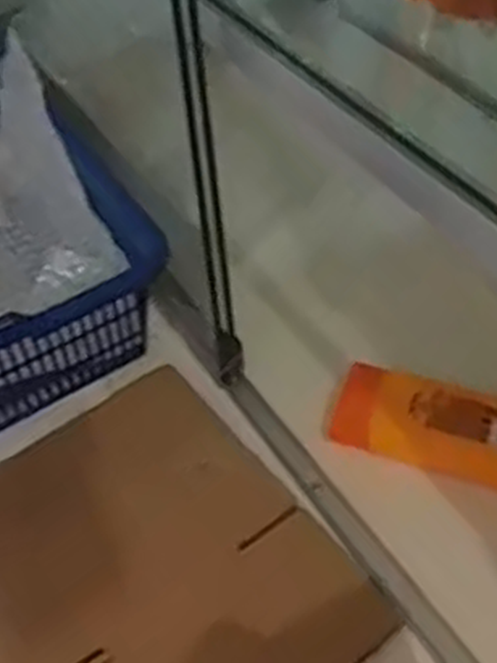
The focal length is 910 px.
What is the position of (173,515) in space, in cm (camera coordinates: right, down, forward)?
(-3.8, 9.3, 48.8)

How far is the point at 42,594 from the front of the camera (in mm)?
465

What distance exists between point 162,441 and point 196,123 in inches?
6.95

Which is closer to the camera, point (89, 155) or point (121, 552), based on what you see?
point (121, 552)

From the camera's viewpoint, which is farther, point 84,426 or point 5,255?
point 5,255

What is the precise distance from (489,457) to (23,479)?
0.250m

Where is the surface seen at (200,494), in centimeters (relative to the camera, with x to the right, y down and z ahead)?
(-2.4, 8.3, 49.4)

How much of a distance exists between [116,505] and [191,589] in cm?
5.8

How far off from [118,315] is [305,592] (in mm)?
176

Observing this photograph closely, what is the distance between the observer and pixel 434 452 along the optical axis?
1.639ft

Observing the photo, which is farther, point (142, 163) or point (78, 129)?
point (142, 163)

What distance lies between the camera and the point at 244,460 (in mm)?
502

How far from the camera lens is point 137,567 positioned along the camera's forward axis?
472mm

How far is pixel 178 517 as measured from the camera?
48.7cm

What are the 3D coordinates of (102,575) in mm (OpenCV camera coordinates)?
(-71, 117, 470)

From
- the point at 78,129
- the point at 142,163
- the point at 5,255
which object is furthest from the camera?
the point at 142,163

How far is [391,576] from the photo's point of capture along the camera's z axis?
0.475m

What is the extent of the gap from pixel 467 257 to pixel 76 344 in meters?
0.259

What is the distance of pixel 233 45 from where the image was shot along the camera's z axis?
25.11 inches

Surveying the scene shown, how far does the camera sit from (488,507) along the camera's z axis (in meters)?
0.482

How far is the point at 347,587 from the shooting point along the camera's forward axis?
0.473 meters

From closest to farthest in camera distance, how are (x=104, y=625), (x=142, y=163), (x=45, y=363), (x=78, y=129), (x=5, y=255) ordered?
(x=104, y=625) < (x=45, y=363) < (x=78, y=129) < (x=5, y=255) < (x=142, y=163)

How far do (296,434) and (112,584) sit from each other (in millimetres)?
133
